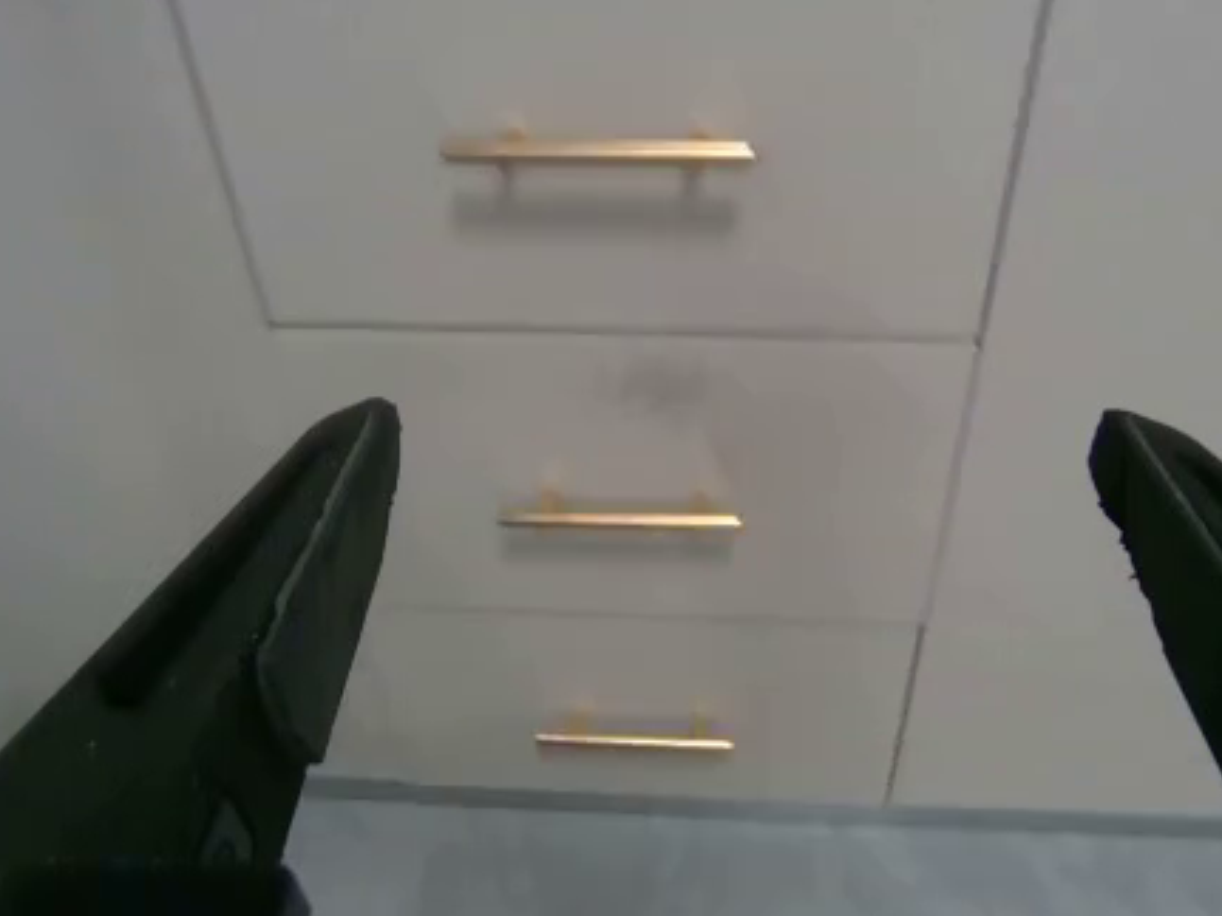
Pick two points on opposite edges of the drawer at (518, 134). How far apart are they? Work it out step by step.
Physical size: about 35.9 cm
Edges: (219, 129), (1007, 143)
Size in pixels = sqrt((1007 - 219)^2 + (143 - 129)^2) = 788 px
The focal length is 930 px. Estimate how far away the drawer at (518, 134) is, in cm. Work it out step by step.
Distance from the camera = focal length * physical size / size in pixels = 930 * 35.9 / 788 = 42.4 cm
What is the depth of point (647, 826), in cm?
84.0
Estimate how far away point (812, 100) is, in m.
0.403
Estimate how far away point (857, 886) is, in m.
0.804
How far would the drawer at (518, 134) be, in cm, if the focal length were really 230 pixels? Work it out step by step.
Distance from the camera = focal length * physical size / size in pixels = 230 * 35.9 / 788 = 10.5 cm
